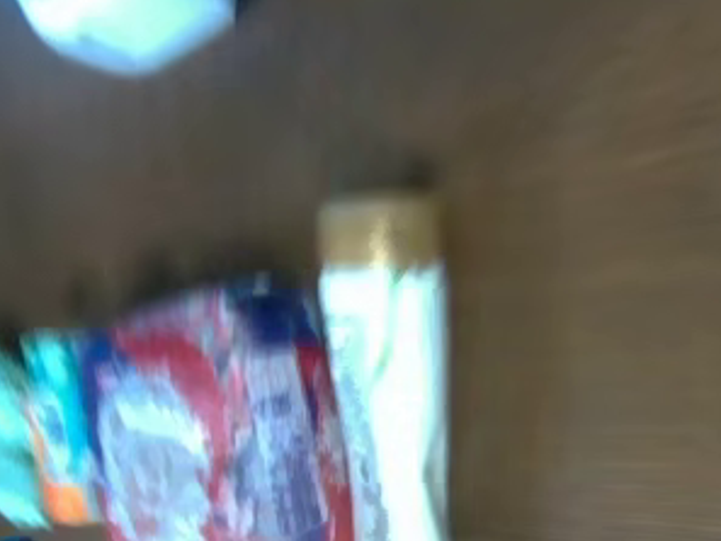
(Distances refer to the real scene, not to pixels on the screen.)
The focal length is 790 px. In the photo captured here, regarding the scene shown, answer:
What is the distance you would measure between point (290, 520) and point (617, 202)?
18.4cm

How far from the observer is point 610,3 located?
278 mm

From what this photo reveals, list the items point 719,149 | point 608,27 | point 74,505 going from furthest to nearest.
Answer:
point 74,505 > point 608,27 > point 719,149

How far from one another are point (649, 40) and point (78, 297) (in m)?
0.366

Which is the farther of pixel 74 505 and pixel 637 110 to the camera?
pixel 74 505

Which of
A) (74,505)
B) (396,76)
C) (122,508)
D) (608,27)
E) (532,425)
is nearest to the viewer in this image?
(608,27)

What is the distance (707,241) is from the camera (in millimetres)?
261

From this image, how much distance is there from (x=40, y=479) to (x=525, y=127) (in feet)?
1.210

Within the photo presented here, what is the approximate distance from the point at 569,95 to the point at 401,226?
8.0cm

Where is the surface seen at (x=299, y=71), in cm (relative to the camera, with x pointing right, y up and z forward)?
(-2.7, 9.2, 37.4)

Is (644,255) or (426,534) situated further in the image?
(426,534)

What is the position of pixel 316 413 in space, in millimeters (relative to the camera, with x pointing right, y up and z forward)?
(-18, -62, 341)

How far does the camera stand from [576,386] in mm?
295

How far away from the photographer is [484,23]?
1.022ft

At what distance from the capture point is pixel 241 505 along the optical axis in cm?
33.4

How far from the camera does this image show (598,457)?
29.0 cm

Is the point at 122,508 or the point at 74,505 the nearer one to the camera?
the point at 122,508

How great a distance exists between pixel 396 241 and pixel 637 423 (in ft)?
0.366

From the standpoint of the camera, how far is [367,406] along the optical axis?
299 millimetres

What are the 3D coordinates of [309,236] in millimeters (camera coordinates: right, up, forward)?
(-23, 16, 376)

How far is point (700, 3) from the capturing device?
25.8cm

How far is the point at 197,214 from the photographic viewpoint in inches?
16.68

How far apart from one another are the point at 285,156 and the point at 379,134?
0.057 m
